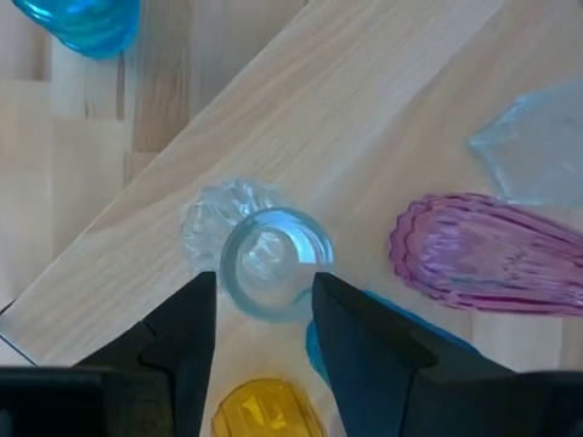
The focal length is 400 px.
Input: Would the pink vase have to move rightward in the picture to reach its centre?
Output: no
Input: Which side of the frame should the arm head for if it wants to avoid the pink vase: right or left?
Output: left
